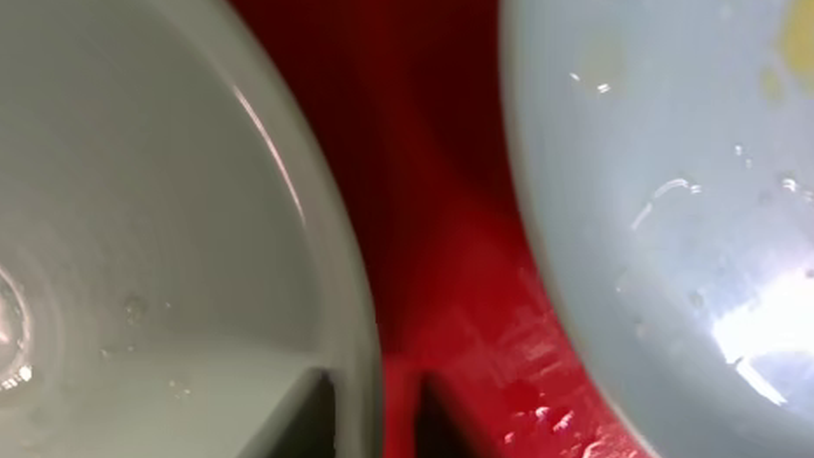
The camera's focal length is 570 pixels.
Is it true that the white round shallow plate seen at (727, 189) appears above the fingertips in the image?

yes

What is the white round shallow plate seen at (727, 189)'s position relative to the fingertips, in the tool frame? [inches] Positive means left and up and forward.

(-2.1, 1.4, 0.2)

